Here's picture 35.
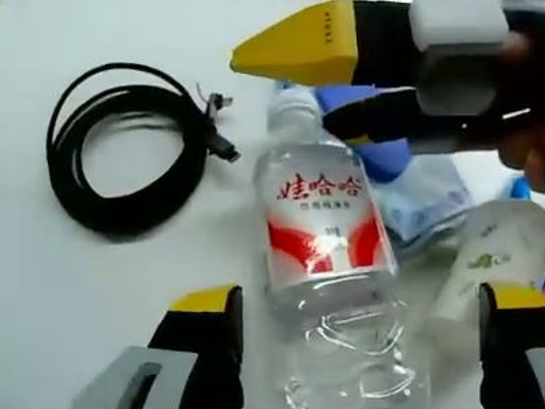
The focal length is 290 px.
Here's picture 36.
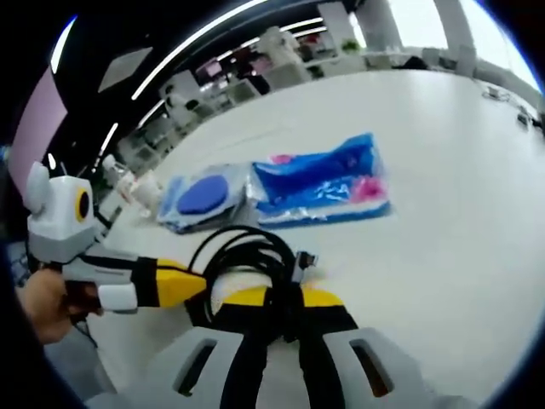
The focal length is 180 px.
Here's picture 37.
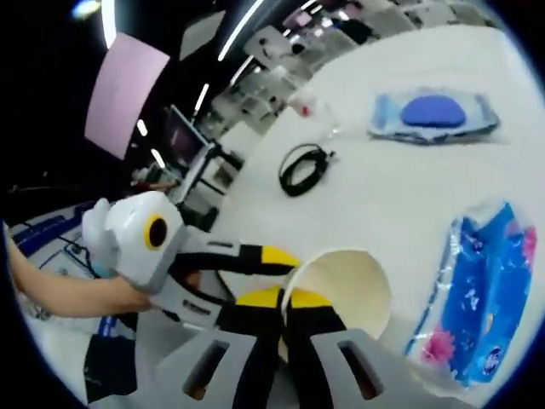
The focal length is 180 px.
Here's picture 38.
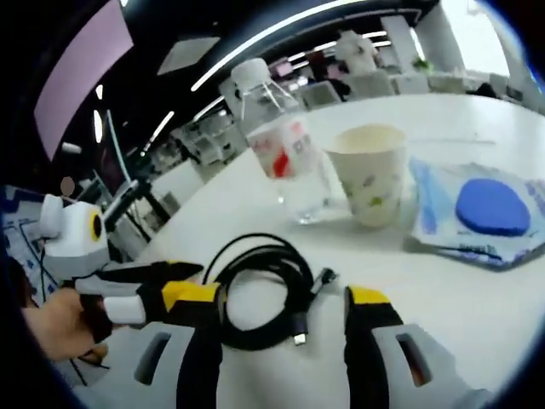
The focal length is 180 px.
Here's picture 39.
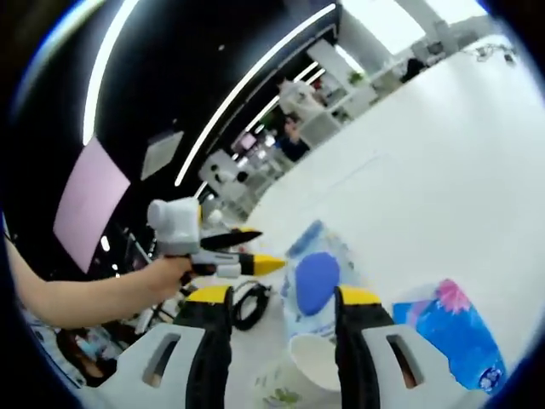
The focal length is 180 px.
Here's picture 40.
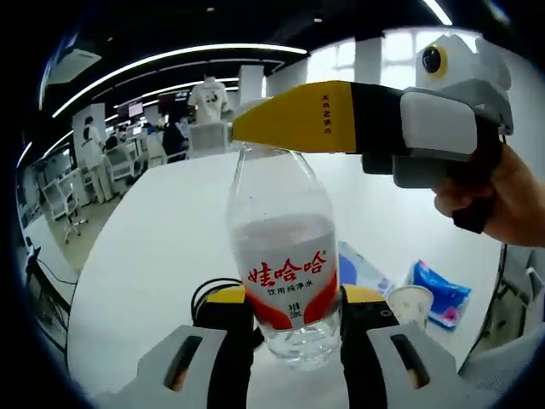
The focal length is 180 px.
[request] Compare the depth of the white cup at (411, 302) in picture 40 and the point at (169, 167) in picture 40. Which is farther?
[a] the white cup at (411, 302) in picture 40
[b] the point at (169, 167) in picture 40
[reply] b
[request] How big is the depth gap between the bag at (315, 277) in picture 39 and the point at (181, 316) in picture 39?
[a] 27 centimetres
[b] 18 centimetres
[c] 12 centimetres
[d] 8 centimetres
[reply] b
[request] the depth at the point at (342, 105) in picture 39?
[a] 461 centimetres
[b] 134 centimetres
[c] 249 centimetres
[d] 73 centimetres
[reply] c
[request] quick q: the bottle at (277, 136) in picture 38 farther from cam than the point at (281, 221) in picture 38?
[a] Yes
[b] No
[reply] b
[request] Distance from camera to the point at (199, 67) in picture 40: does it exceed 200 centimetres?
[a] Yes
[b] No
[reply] a
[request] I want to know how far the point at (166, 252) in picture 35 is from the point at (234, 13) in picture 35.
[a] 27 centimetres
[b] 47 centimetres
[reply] a
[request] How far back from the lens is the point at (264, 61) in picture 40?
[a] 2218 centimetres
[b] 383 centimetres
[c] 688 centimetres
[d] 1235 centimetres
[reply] b
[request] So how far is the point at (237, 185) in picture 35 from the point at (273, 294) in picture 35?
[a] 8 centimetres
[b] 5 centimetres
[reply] a
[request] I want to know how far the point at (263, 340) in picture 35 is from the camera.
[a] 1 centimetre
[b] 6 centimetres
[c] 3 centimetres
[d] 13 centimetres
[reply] d
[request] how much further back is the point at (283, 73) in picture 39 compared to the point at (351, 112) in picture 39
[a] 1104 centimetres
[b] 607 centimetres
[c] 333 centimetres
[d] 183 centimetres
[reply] d
